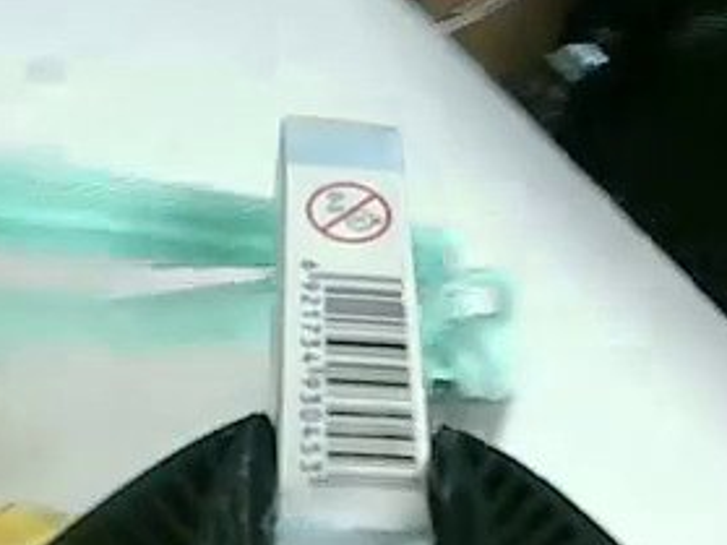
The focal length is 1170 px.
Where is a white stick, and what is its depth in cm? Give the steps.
Pixel: (353, 332)
Edge pixels: (276, 370), (419, 375)
Span in pixels = √((419 − 276)² + (375 − 370)²) = 143 px
Real span ≈ 1.8 cm
Depth = focal length × real span ÷ span in pixels = 1170 × 1.8 ÷ 143 = 14.7 cm
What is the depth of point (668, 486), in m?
0.495
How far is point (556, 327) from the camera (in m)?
0.528
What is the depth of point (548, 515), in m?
0.120
